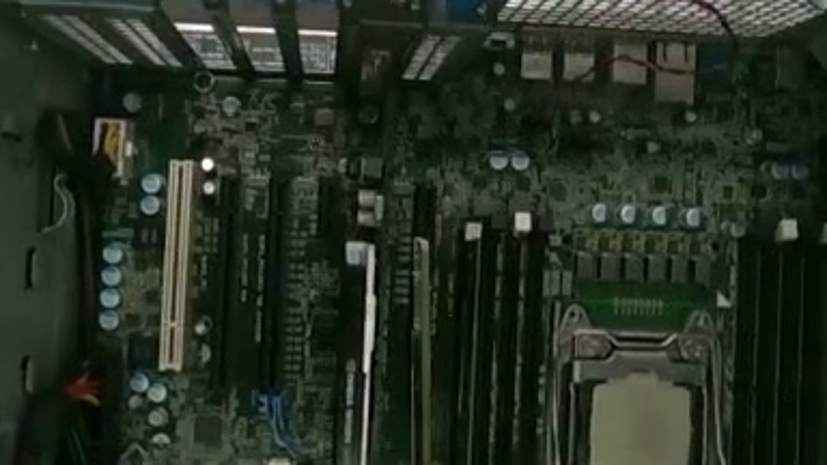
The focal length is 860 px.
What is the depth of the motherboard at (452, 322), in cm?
36.7
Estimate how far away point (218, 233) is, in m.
0.355
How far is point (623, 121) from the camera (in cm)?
37.3
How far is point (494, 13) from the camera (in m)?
0.260
